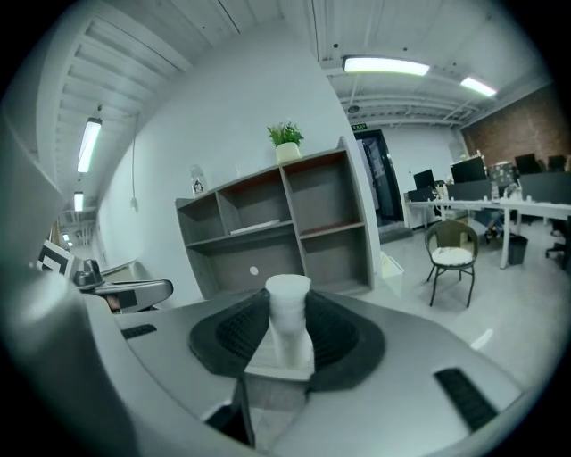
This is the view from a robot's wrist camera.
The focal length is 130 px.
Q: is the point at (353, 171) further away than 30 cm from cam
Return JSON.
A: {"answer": true}
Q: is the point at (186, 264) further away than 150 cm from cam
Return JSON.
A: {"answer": false}
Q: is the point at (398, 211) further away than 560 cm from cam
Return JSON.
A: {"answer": false}
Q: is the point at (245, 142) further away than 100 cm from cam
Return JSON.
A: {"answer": false}
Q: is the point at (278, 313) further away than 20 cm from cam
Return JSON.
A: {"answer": false}
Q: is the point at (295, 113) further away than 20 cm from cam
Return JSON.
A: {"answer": true}
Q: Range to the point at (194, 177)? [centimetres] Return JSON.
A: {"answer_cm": 60.9}
